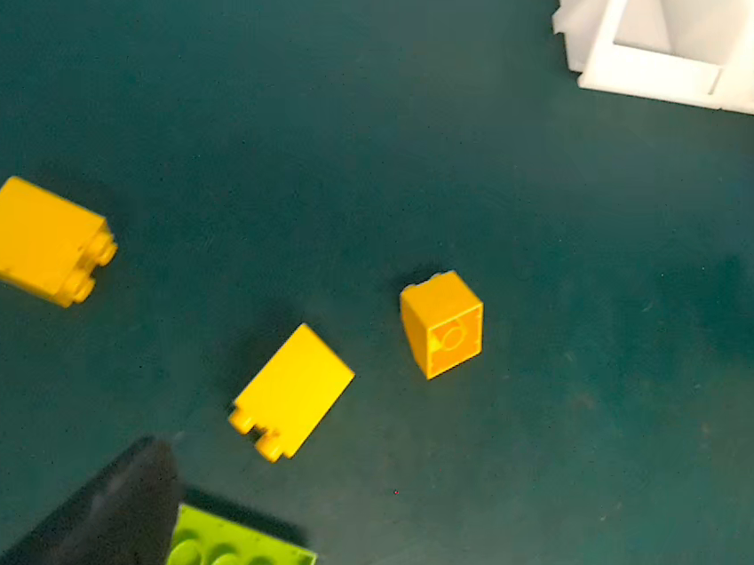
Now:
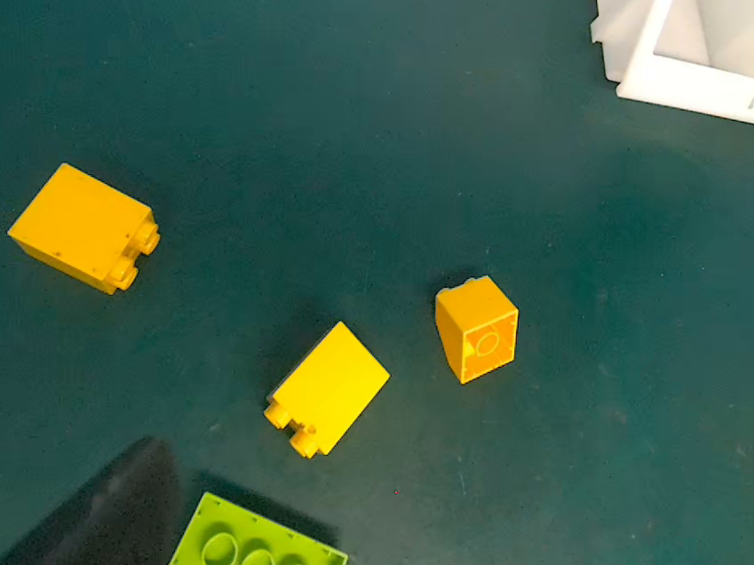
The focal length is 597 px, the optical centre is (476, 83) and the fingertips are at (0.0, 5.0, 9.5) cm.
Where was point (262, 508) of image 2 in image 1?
[229, 513]
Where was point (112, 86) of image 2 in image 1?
[61, 95]
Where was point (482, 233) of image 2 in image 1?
[446, 228]
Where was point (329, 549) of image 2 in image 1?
[297, 549]
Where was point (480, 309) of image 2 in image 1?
[445, 304]
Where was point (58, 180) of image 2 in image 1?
[6, 194]
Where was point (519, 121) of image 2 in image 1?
[482, 114]
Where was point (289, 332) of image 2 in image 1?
[252, 337]
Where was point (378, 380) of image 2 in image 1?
[343, 380]
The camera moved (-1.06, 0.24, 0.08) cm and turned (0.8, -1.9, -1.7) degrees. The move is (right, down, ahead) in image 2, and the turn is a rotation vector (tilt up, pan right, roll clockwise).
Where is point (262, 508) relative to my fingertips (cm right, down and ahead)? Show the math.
In image 1: (229, 513)
Lens distortion: small
Without the rotation = (229, 513) rotated by (-0.8, 1.9, 1.7) degrees = (237, 513)
Disparity in x = 237 - 262 = -25 px
Pixels from centre = 237 - 476 = -239 px
Depth = (focal length * move right - pixels from centre * move ahead) / disparity = (597 * (-1.06) - (-239) * 0.08) / (-25) = (-632.82 - (-19.12)) / (-25) = -613.7 / (-25) = 24.5 cm
Right of the camera: about -8.8 cm
Down from the camera: about 16.3 cm
From the fingertips = (right, down, depth) - fingertips = (-8.8, 16.3, 24.5) - (0.0, 5.0, 9.5) = (-8.8, 11.3, 15.0) cm
Between the fingers? no
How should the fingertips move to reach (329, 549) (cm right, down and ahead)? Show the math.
In image 1: (297, 549)
Lens distortion: small
Without the rotation = (297, 549) rotated by (-0.8, 1.9, 1.7) degrees = (303, 553)
Disparity in x = 303 - 329 = -26 px
Pixels from centre = 303 - 476 = -173 px
Depth = (focal length * move right - pixels from centre * move ahead) / disparity = (597 * (-1.06) - (-173) * 0.08) / (-26) = (-632.82 - (-13.84)) / (-26) = -618.98 / (-26) = 23.8 cm
Right of the camera: about -5.9 cm
Down from the camera: about 17.4 cm
From the fingertips = (right, down, depth) - fingertips = (-5.9, 17.4, 23.8) - (0.0, 5.0, 9.5) = (-5.9, 12.4, 14.3) cm
Between the fingers? no
